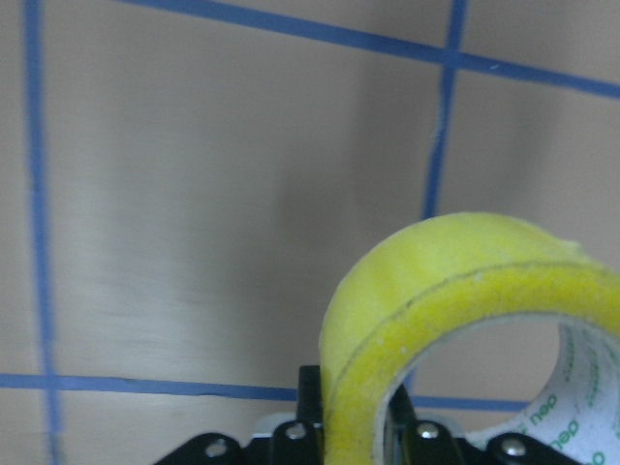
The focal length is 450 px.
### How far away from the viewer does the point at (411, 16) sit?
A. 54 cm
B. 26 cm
B.

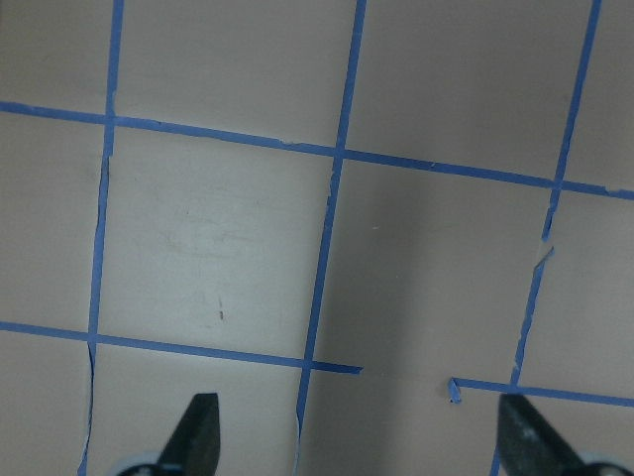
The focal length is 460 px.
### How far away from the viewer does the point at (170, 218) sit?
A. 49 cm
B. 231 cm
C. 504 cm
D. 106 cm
A.

